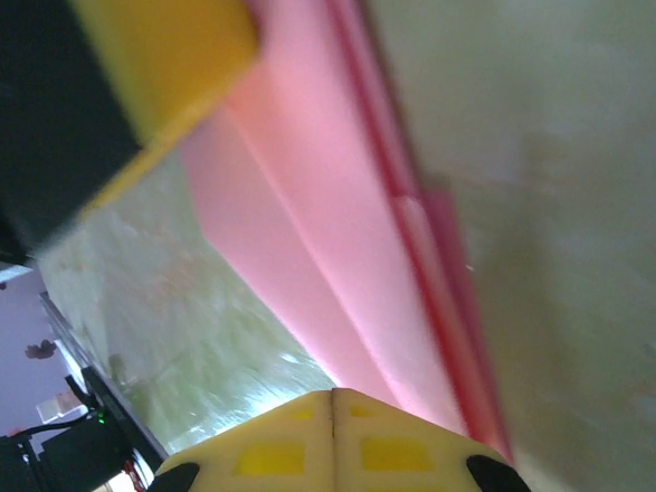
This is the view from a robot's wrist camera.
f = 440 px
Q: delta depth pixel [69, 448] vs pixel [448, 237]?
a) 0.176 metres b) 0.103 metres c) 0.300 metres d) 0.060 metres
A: c
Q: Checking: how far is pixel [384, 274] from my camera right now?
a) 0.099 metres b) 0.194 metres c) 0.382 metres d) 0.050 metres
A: a
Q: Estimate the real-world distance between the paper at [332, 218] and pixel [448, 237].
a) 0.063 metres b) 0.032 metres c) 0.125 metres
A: b
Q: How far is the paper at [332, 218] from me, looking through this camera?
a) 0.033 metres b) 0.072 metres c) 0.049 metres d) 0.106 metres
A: d
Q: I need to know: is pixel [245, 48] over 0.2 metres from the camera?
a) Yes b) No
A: b
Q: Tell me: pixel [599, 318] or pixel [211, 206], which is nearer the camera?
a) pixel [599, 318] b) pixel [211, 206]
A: a
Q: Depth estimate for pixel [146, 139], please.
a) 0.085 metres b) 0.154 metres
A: a
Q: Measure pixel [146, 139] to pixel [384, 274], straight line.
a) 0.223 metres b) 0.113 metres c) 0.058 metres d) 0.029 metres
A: c
